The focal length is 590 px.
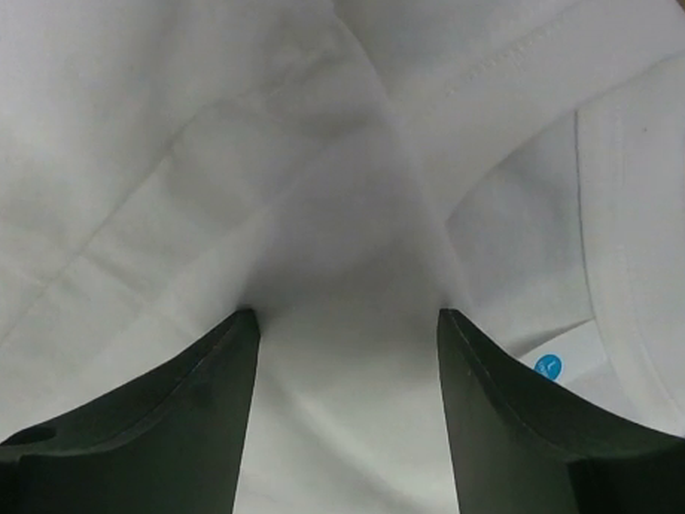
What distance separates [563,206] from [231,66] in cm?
8.5

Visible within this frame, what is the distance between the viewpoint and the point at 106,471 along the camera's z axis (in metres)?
0.067

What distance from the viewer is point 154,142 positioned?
13.3 cm

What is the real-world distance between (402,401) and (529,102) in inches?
3.50

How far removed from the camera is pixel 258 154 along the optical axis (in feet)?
0.443

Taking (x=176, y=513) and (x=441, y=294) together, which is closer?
(x=176, y=513)

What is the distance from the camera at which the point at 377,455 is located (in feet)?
0.574

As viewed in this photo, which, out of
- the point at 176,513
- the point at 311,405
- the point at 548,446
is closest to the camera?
the point at 548,446

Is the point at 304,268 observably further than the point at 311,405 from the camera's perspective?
No

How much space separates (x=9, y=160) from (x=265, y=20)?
0.066 meters

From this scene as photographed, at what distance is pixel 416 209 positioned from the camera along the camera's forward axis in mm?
140

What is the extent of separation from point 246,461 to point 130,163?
0.305 ft

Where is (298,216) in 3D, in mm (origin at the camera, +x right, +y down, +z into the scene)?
(-10, -10, 142)

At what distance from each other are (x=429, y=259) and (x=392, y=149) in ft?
0.099

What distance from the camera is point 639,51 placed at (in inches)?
4.94

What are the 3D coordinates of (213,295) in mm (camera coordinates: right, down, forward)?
(-33, 10, 151)

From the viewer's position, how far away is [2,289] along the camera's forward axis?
0.486ft

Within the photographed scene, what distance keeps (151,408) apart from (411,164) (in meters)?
0.079

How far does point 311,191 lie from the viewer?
0.138 metres

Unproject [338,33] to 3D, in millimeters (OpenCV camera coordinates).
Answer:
(-1, -47, 123)

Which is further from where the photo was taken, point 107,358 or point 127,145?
point 107,358

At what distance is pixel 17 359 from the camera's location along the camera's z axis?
0.158 m

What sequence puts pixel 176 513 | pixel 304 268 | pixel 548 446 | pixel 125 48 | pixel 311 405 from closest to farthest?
pixel 548 446
pixel 176 513
pixel 125 48
pixel 304 268
pixel 311 405
